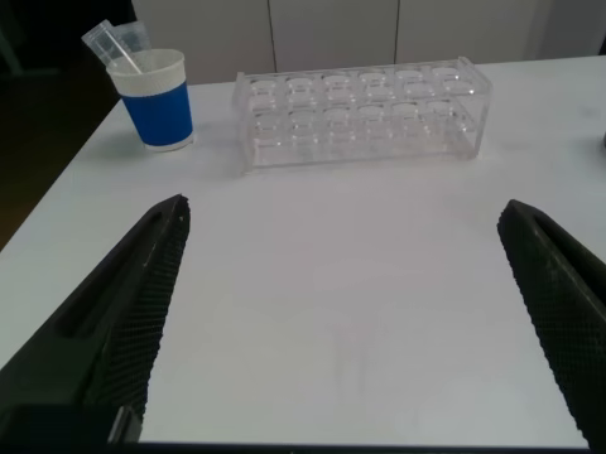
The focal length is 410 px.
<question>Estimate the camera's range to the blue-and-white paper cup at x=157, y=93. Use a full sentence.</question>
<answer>The depth at the blue-and-white paper cup at x=157, y=93 is 41.0 cm.</answer>
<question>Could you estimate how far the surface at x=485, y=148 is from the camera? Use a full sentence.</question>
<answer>The surface at x=485, y=148 has a depth from the camera of 42.1 cm.</answer>
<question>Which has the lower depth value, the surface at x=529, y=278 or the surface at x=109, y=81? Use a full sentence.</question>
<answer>For the surface at x=529, y=278 versus the surface at x=109, y=81, closer to the camera is the surface at x=529, y=278.</answer>
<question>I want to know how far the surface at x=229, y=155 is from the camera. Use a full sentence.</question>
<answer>The z-distance from the camera to the surface at x=229, y=155 is 44.5 cm.</answer>
